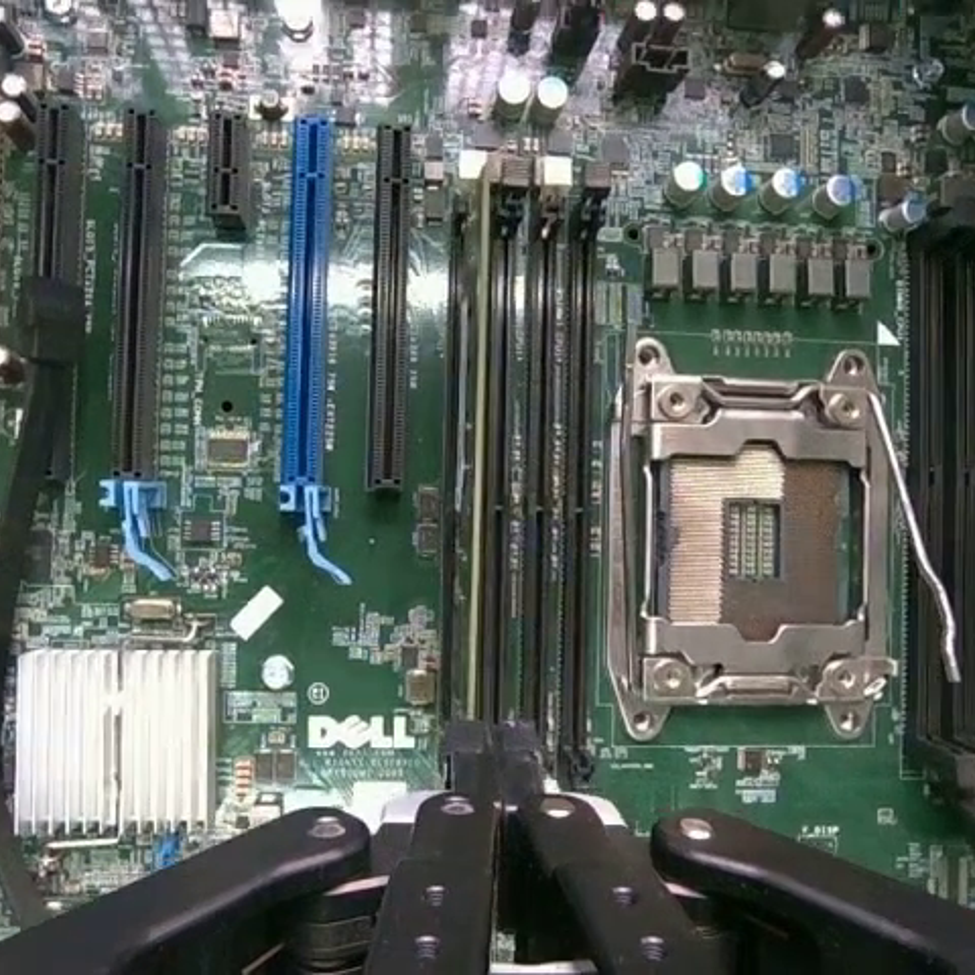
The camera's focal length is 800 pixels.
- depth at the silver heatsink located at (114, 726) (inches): 7.4
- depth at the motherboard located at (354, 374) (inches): 7.9
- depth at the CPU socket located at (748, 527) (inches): 8.2
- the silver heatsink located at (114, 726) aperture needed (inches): 1.8
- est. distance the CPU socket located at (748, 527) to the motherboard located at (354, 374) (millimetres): 109
